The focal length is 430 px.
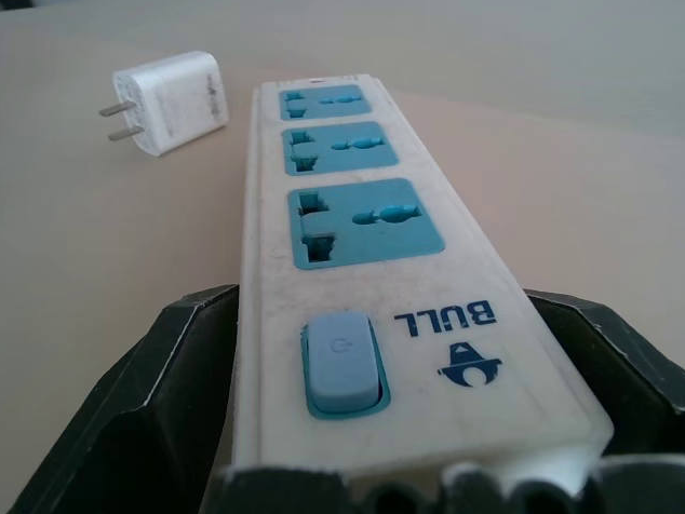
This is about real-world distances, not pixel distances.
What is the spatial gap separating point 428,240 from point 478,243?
0.41 inches

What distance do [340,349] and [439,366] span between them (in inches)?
0.62

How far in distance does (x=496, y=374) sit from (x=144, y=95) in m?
0.192

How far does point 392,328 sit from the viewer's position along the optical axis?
7.3cm

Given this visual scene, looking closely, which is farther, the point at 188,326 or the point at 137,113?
the point at 137,113

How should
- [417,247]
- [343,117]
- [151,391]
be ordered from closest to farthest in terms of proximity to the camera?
[151,391]
[417,247]
[343,117]

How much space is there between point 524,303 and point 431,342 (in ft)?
0.065

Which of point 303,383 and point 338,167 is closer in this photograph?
point 303,383

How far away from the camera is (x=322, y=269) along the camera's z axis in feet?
0.279

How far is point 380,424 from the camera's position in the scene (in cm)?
6.1

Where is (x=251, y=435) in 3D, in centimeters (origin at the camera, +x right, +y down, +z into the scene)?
(-1.3, 2.6, 6.1)

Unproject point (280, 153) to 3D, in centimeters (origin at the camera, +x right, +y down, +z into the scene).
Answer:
(-1.8, -3.0, 12.3)

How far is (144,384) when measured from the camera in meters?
0.060

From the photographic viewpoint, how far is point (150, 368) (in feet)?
0.206

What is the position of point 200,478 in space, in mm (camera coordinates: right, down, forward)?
(-23, 36, 68)

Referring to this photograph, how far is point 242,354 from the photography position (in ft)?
0.232

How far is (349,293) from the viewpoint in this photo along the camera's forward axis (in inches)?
3.14

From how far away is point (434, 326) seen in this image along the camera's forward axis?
0.073 metres

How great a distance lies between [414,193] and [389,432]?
0.203 feet

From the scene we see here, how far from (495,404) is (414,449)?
1.4 centimetres

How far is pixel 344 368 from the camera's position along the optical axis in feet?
0.212

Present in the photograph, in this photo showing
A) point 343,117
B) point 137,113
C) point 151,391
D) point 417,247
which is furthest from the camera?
point 137,113

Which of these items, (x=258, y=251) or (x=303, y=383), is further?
(x=258, y=251)
